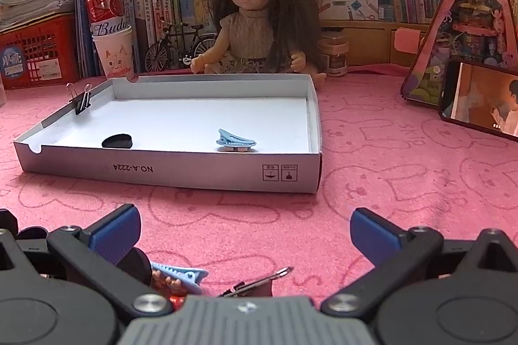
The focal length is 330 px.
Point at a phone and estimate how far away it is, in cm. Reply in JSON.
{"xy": [486, 98], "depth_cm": 32.8}
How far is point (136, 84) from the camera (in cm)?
48.2
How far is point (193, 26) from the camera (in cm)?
61.6
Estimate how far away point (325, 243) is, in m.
0.20
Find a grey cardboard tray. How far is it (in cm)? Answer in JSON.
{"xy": [171, 116], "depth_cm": 41.4}
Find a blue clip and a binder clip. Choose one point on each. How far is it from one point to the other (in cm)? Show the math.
Blue clip: at (228, 140), depth ≈ 32.0 cm
Binder clip: at (80, 100), depth ≈ 39.7 cm
Difference across the image ≈ 20.8 cm
Depth difference = 39.7 - 32.0 = 7.7 cm
Total distance = sqrt(difference across the image^2 + depth difference^2) = sqrt(20.8^2 + 7.7^2) = 22.2 cm
